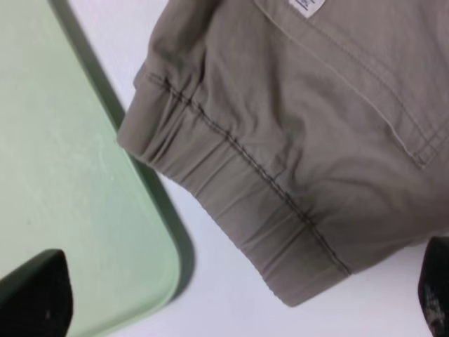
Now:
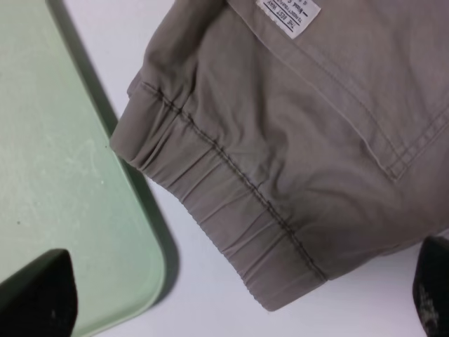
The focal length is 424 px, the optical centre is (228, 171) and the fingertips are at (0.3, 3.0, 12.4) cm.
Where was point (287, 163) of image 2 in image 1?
[305, 152]
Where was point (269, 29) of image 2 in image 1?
[282, 8]
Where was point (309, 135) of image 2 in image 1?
[328, 122]
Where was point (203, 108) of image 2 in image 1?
[214, 97]
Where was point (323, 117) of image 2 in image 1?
[344, 101]
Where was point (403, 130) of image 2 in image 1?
[431, 112]
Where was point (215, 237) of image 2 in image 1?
[231, 232]
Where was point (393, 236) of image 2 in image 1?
[422, 226]
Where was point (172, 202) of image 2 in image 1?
[186, 197]
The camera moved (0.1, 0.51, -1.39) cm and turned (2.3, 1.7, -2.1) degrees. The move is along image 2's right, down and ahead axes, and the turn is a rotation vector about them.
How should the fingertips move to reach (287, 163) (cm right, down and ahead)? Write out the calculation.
In image 1: (305, 152)
Lens distortion: small
Corrected for the turn = (305, 152) rotated by (-2.3, -1.7, 2.1) degrees = (292, 172)
Parallax in y = 172 - 163 = 9 px, too small to triangulate
Depth by eye: about 25.1 cm
Right of the camera = (x - centre x) * depth / focal length = (287 - 228) * 25.1 / 424 = 3.5 cm
Down from the camera = (y - centre y) * depth / focal length = (163 - 171) * 25.1 / 424 = -0.5 cm
From the fingertips = (right, down, depth) - fingertips = (3.5, -0.5, 25.1) - (0.3, 3.0, 12.4) = (3.2, -3.5, 12.7) cm
Would the fingertips close on that exact spot? no
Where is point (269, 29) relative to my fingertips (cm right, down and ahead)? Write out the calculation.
In image 1: (282, 8)
Lens distortion: small
Corrected for the turn = (282, 8) rotated by (-2.3, -1.7, 2.1) degrees = (274, 30)
Parallax in x = 274 - 269 = 5 px, too small to triangulate
Depth by eye: about 25.6 cm
Right of the camera = (x - centre x) * depth / focal length = (269 - 228) * 25.6 / 424 = 2.5 cm
Down from the camera = (y - centre y) * depth / focal length = (29 - 171) * 25.6 / 424 = -8.6 cm
From the fingertips = (right, down, depth) - fingertips = (2.5, -8.6, 25.6) - (0.3, 3.0, 12.4) = (2.2, -11.6, 13.2) cm
Would the fingertips close on that exact spot? no
